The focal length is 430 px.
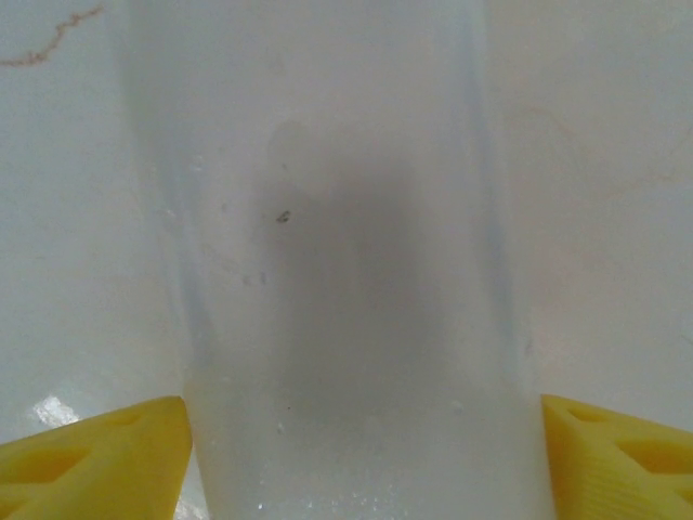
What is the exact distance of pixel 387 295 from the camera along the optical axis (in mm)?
109

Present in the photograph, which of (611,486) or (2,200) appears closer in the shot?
(611,486)

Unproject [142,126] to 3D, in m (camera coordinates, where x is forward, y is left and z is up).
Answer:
(0.107, 0.052, 0.034)

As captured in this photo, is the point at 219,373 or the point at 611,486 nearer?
the point at 611,486

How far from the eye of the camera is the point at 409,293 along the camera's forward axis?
0.357ft

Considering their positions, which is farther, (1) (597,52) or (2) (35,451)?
(1) (597,52)

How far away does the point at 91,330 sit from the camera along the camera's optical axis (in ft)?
0.36

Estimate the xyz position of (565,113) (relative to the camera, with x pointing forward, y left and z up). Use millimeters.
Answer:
(113, -59, 39)

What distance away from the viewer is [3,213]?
0.11 meters

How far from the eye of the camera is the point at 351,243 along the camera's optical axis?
10.7 centimetres

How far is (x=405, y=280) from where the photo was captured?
0.11 meters

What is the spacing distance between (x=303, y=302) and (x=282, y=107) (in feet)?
0.16

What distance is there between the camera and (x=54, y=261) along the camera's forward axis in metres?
0.11

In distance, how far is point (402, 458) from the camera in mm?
111

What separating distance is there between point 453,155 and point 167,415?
0.294 ft

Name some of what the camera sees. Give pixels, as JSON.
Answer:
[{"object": "clear bottle", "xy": [347, 249]}]

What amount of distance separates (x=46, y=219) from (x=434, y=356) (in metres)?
0.11

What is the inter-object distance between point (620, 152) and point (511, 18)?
0.05 meters
